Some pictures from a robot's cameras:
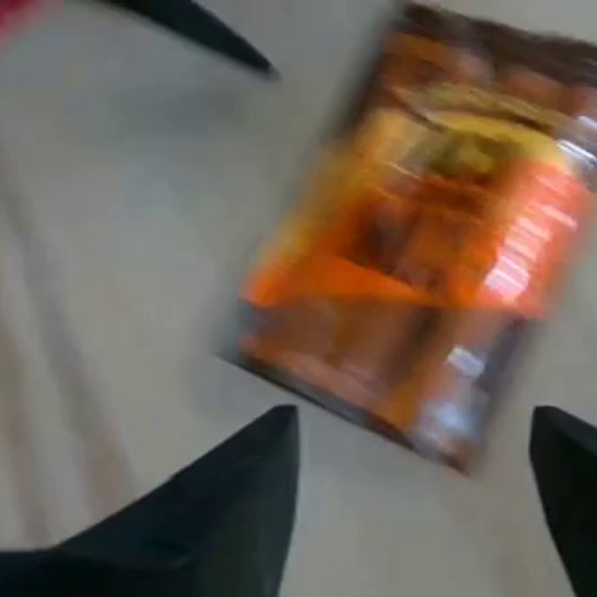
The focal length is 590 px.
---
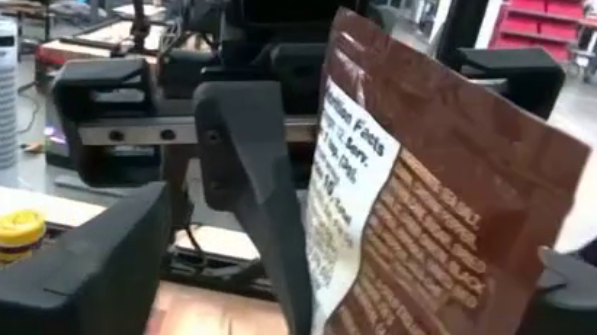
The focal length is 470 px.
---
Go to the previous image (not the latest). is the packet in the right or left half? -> right
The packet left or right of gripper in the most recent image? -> right
